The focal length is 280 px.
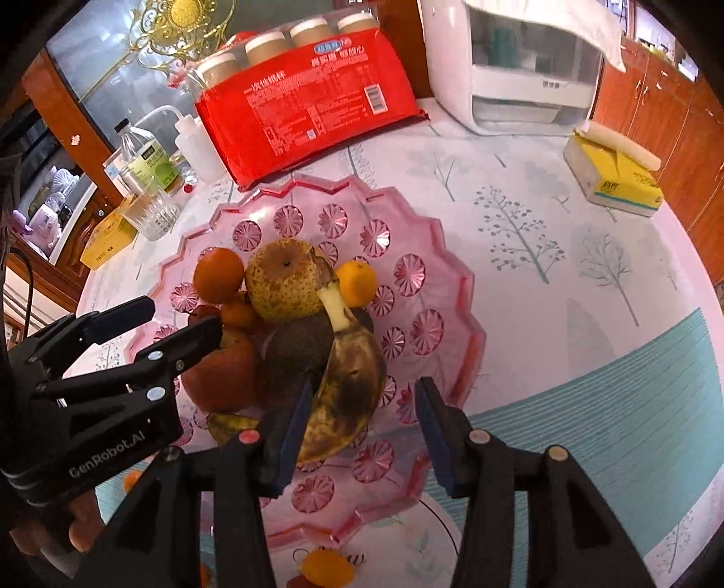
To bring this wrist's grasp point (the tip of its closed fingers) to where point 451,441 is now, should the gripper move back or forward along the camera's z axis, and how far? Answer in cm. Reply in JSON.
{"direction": "back", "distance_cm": 5.2}

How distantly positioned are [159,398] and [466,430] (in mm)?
104

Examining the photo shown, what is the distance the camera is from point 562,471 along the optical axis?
54 millimetres

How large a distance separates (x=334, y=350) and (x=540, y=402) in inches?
6.32

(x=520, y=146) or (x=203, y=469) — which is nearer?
(x=203, y=469)

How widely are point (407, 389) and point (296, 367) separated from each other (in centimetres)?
6.9

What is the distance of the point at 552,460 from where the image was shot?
2.36 inches

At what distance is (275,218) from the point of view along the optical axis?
23.5 cm

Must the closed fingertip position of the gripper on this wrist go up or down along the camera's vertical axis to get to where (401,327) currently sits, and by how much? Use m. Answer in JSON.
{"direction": "up", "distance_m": 0.025}

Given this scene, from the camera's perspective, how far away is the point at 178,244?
331mm

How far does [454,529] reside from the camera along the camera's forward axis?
14.5 centimetres

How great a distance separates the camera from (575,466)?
5.5 centimetres

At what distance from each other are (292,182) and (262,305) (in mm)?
111

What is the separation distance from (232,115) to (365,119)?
0.572 feet

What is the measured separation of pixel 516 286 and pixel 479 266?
0.038 metres

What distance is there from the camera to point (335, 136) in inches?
12.17

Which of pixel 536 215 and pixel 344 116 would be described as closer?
pixel 536 215

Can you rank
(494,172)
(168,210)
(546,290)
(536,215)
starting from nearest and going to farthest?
1. (546,290)
2. (536,215)
3. (494,172)
4. (168,210)

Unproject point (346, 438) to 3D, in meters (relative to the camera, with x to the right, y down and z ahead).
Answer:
(-0.009, 0.072, 0.144)

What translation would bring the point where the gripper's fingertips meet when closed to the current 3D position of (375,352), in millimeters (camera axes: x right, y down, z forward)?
(5, -15, 12)

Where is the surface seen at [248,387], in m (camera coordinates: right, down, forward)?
(-0.080, 0.053, 0.177)

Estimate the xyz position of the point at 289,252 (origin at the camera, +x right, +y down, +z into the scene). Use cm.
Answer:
(-5.3, -4.2, 19.1)

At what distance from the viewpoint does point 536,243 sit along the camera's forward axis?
228 mm

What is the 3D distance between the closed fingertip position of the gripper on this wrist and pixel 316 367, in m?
0.044

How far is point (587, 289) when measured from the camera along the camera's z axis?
0.198 metres

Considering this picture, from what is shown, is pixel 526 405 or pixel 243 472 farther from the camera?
pixel 526 405

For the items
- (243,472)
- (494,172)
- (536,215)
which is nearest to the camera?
(243,472)
